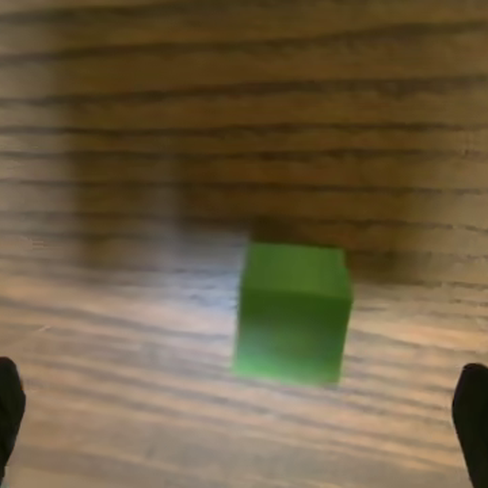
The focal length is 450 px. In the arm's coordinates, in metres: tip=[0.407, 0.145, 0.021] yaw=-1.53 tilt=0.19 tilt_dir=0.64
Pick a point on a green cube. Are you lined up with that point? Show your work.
Green cube: at (293, 312)
Where the gripper would land: (242, 355)
Gap right in the image ≈ 0.012 m
Gap up in the image ≈ 0.013 m
Image right, in the arm's axes = (cos(yaw), sin(yaw)) = (cos(-1.53), sin(-1.53)) = (0.041, -0.999)
Image up, in the arm's axes = (-sin(yaw), cos(yaw)) = (0.999, 0.041)
Move = gap right × image right + gap up × image up = 0.012 × (0.041, -0.999) + 0.013 × (0.999, 0.041) = (0.013, -0.011) m
Target = tip + move = (0.407, 0.145) + (0.013, -0.011) = (0.420, 0.134) m
Length of the move = √(0.013² + (-0.011)²) = 0.017 m
Lined up (within 0.02 m)? 0.017 < 0.02, so yes
